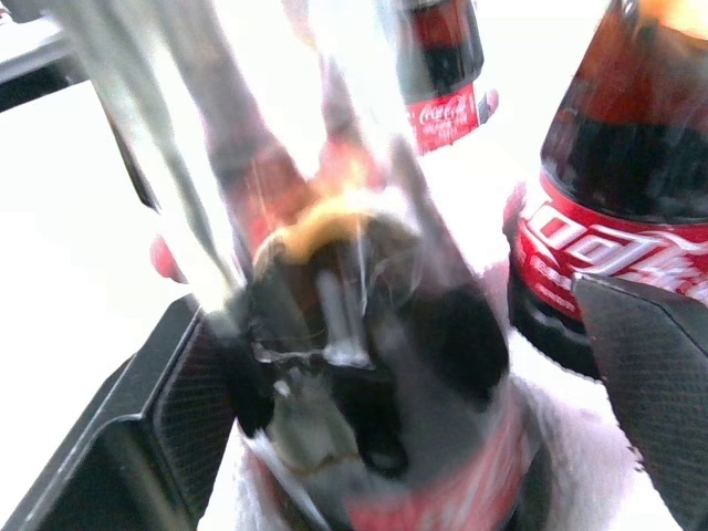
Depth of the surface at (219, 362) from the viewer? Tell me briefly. Its depth is about 7.4 cm.
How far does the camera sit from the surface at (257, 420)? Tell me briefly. Roughly 7.6 cm.
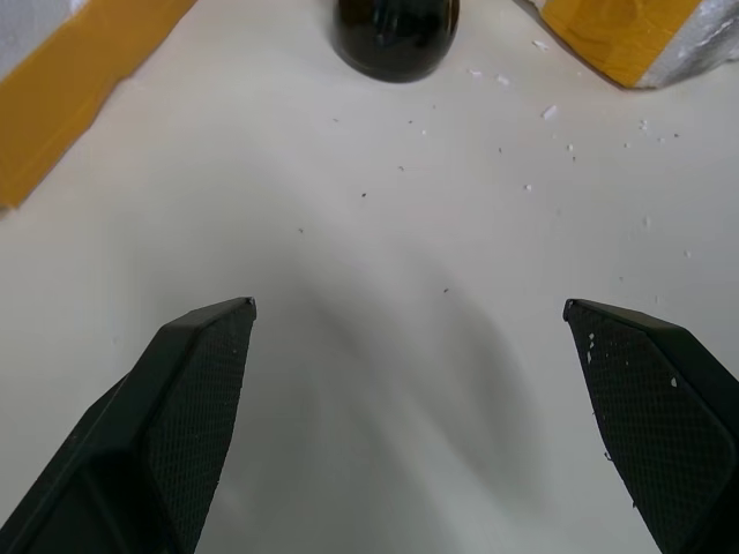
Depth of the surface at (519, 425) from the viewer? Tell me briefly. Its depth is about 13.3 cm.
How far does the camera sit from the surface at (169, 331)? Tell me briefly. Roughly 7.5 cm.
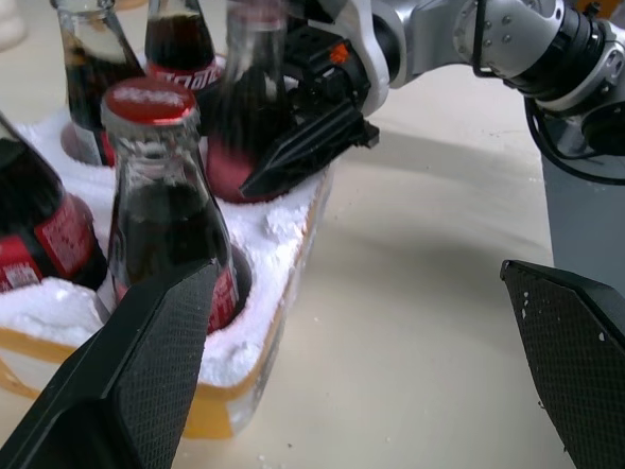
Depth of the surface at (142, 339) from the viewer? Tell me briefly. Its depth is about 6.4 cm.
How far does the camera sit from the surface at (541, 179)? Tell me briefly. Roughly 43.2 cm.
